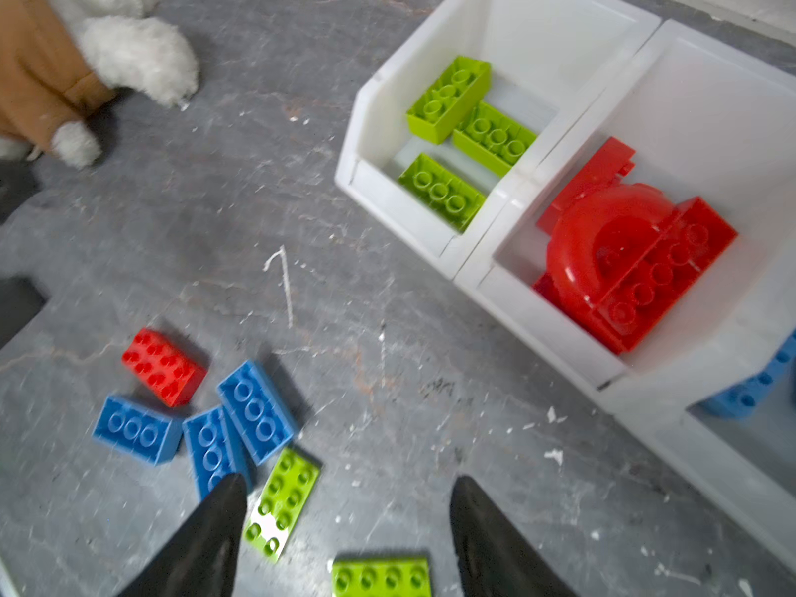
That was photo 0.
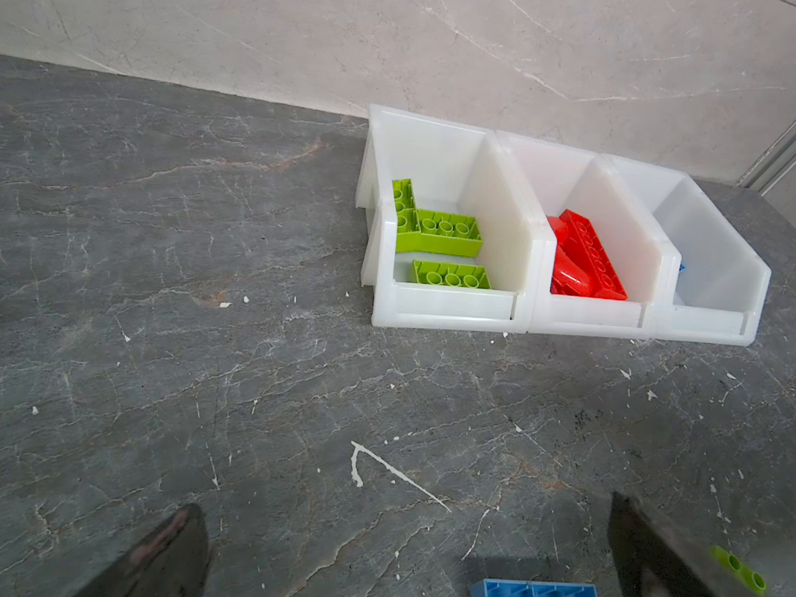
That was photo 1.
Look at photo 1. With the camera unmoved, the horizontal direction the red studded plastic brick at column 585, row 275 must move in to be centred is left.
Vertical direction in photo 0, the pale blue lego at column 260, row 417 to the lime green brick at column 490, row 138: up.
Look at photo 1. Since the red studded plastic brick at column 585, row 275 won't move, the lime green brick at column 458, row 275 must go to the right in the image to meet it.
